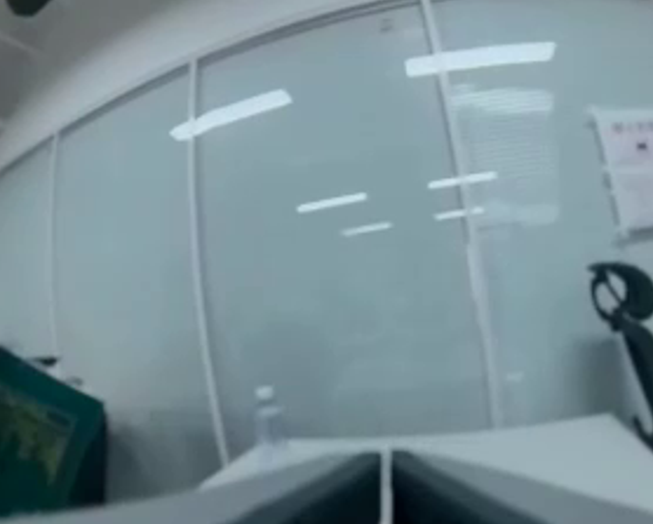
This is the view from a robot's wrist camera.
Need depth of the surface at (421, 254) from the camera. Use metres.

1.18

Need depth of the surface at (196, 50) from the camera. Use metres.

1.65

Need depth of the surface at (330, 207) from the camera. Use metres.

1.31

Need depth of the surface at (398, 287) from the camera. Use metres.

1.20

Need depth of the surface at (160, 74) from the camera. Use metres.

1.70

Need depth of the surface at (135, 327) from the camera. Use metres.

1.61

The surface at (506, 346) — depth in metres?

1.05

